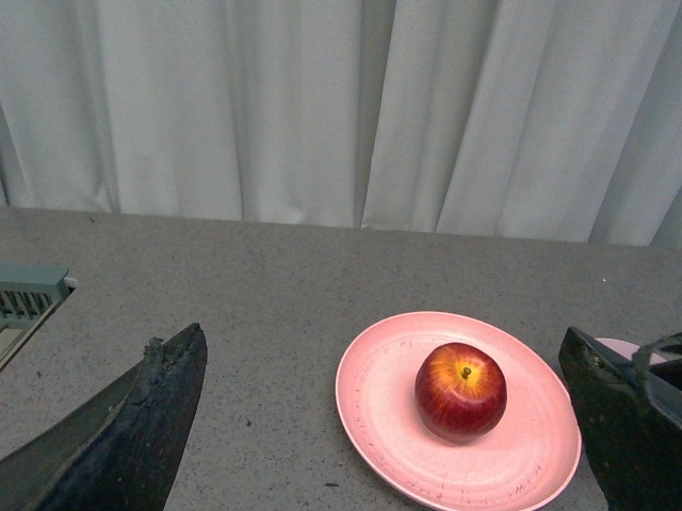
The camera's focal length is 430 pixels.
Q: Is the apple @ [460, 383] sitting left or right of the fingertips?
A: right
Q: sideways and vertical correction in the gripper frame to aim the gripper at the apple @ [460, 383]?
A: right by 4 in, down by 8 in
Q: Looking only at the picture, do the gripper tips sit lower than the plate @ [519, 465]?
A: no
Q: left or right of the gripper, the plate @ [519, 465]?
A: right
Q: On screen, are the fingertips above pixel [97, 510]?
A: yes
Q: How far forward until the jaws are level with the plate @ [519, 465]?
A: 6 in
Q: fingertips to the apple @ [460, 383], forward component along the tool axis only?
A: 7 in
